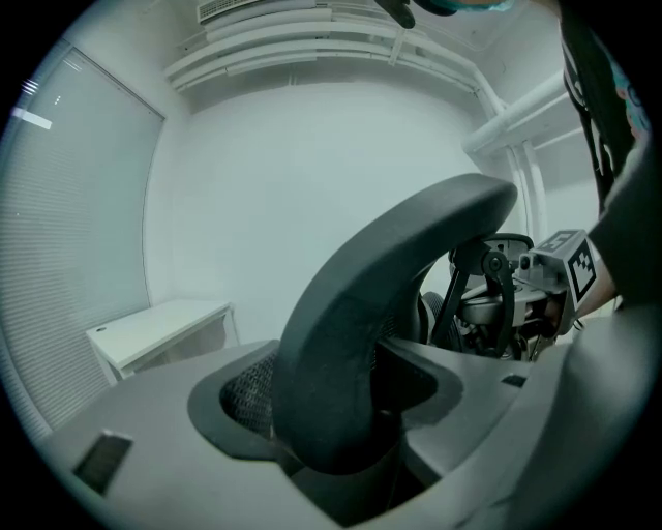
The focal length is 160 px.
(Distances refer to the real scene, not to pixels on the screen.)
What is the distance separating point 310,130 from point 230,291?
4.385 ft

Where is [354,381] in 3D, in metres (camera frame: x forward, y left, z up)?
(0.074, -0.014, -0.066)

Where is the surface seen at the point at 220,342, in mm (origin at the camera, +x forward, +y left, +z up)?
(999, 847, -617)

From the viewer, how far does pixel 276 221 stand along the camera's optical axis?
99.7 cm

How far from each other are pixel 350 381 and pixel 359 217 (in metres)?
1.028

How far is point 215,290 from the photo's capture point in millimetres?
1009

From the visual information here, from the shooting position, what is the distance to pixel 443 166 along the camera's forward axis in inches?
39.50

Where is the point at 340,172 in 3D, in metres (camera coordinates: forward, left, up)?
(0.991, -0.080, 0.631)

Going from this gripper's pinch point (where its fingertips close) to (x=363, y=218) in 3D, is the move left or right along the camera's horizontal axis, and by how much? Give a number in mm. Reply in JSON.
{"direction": "right", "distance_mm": 223}

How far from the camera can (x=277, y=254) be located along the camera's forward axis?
1.008 metres

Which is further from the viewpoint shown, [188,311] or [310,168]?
[310,168]

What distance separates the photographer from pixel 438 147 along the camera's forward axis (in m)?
0.992

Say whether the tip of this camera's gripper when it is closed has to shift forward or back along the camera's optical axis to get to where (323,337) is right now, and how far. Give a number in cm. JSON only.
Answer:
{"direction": "back", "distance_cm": 4.4}

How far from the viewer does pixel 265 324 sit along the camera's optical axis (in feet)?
3.396

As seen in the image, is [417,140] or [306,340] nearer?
[306,340]

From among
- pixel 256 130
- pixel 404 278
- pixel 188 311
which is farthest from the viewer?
pixel 256 130

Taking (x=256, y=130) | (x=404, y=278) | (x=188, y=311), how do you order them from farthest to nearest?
(x=256, y=130) → (x=188, y=311) → (x=404, y=278)

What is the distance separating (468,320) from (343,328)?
0.580 ft

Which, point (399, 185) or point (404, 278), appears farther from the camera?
point (399, 185)

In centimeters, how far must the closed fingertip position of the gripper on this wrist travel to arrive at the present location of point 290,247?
95.0

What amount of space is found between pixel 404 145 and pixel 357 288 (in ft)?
4.732

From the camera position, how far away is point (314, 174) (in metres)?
0.987

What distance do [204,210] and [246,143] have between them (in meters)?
0.619

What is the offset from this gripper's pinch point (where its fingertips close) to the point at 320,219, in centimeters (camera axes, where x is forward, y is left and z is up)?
(89.5, 6.9, 33.9)

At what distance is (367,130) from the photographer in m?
0.974

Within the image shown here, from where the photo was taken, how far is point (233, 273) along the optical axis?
1.006m

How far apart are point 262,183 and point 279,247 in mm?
481
